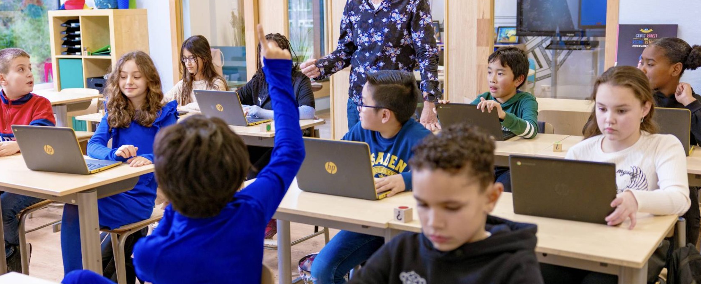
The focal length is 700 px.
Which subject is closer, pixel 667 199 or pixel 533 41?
pixel 667 199

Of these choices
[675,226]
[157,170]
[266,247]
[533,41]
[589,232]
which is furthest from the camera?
[533,41]

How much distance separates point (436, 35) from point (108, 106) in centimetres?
268

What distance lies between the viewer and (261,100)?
4.17 m

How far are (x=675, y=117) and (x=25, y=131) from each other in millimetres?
2505

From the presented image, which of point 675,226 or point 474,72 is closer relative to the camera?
point 675,226

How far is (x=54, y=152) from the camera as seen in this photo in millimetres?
2612

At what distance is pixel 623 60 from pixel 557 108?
1.79 ft

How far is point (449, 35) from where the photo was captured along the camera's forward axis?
494cm

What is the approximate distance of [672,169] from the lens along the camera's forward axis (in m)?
2.06

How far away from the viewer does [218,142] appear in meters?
1.38

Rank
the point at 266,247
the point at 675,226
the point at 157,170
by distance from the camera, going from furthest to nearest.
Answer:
the point at 266,247
the point at 675,226
the point at 157,170

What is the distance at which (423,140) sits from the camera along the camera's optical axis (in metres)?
1.35

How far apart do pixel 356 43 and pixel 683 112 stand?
1575mm

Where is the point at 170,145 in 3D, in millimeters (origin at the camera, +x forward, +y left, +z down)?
(1380, 357, 6)

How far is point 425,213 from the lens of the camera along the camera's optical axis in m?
1.29

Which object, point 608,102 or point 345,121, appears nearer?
point 608,102

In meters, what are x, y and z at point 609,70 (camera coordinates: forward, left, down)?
(2.28, -0.83, -0.23)

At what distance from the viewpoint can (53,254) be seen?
3.67m

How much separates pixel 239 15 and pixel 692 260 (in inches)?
180

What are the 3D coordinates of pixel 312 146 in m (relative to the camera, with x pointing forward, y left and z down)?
(2.22, 0.12, 0.01)

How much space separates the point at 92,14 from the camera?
6.17 metres

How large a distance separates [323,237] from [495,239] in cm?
267
